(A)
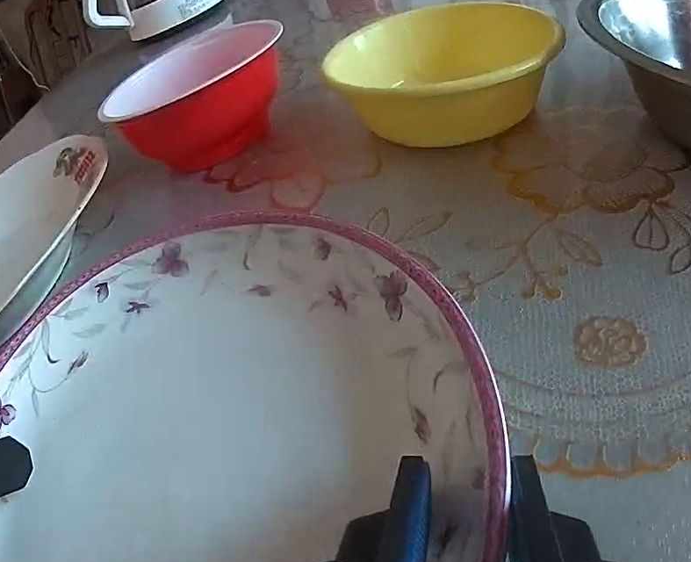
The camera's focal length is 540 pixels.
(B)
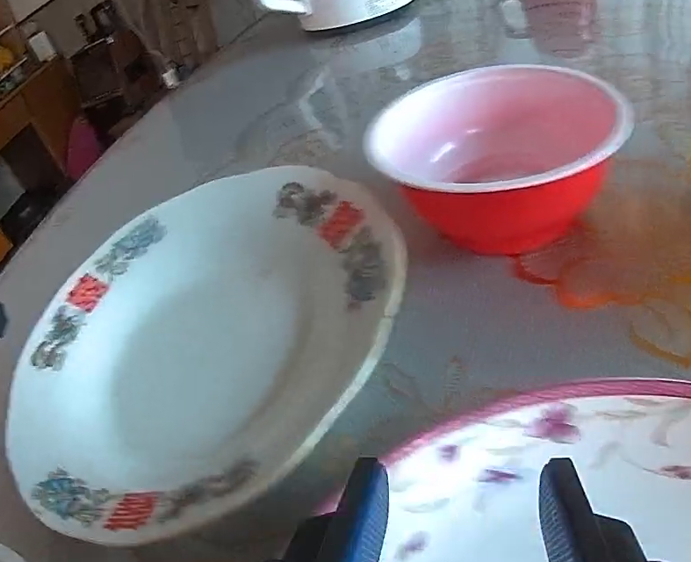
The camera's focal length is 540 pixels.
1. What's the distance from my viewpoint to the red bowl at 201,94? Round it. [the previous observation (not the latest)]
25 centimetres
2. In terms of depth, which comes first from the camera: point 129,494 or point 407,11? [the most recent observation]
point 129,494
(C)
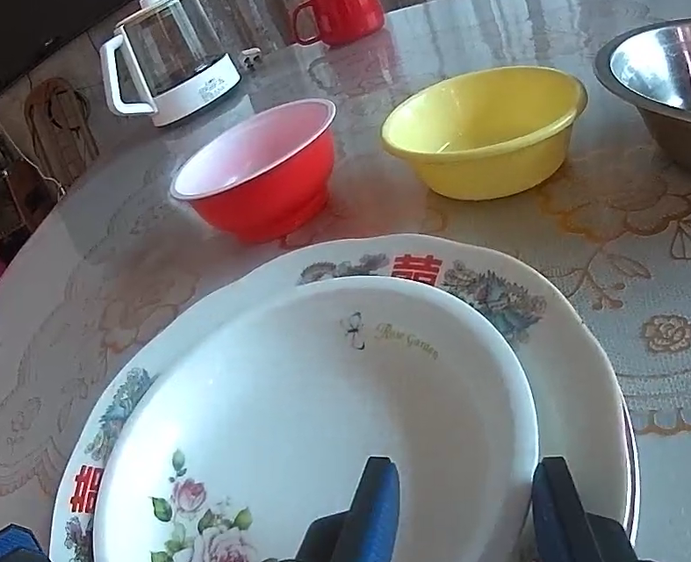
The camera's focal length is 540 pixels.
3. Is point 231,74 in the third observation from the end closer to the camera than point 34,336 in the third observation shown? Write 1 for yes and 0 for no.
1
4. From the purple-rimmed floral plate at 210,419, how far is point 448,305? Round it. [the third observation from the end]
9 centimetres
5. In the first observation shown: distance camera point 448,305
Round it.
14 centimetres
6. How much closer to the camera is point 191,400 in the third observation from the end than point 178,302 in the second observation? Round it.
9 centimetres
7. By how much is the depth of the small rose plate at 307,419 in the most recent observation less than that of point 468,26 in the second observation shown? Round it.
28 centimetres
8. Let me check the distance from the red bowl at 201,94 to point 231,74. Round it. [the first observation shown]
2 centimetres
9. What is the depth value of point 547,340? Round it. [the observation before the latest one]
19 centimetres
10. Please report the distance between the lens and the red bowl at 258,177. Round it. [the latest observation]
30 centimetres
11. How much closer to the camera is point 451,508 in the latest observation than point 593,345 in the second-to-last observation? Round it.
4 centimetres
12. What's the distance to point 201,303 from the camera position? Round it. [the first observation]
20 centimetres
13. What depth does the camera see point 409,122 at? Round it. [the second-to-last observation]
25 centimetres
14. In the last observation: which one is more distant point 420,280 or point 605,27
point 605,27
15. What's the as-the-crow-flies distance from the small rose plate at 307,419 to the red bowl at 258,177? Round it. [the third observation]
15 centimetres
